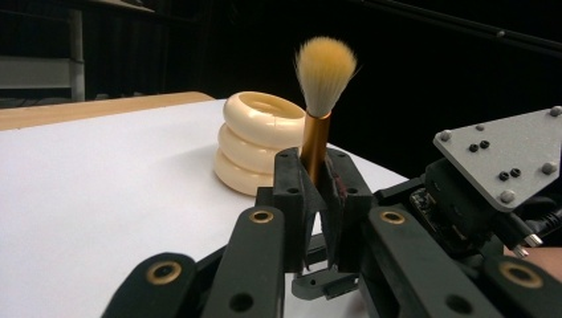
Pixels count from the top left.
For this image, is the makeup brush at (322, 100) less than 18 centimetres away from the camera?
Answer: Yes.
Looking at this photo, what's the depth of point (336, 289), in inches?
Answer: Estimated at 6.6 inches.
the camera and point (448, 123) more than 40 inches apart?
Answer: No.
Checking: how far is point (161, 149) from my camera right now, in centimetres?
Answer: Point (161, 149) sits about 36.6 centimetres away.
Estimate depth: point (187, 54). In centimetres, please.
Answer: Looks like 125.5 centimetres.
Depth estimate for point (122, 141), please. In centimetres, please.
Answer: The camera is 35.6 centimetres from point (122, 141).
